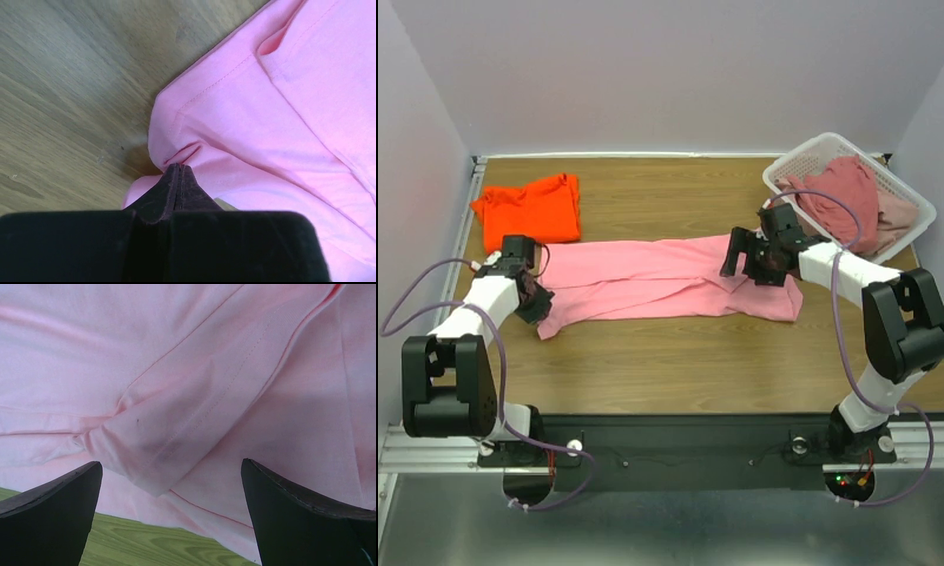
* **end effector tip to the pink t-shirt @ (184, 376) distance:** 58 mm
